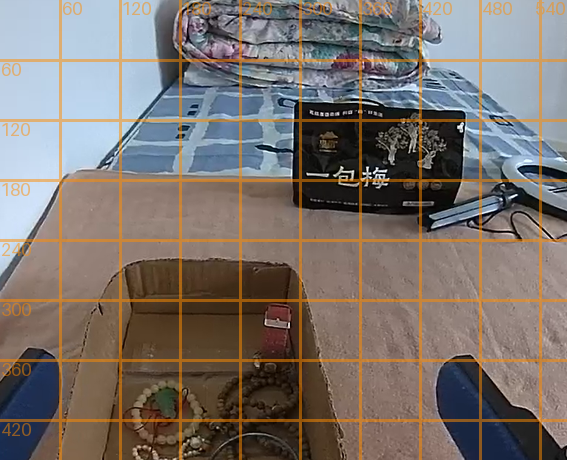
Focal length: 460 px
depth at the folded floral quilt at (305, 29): 115.2 centimetres
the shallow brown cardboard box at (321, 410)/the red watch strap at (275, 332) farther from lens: the red watch strap
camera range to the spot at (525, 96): 170.9 centimetres
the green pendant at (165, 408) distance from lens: 33.7 centimetres
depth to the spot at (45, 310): 42.7 centimetres
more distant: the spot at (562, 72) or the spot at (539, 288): the spot at (562, 72)
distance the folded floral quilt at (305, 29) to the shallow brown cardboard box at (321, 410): 108.0 centimetres
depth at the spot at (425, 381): 38.3 centimetres
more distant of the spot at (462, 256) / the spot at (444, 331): the spot at (462, 256)
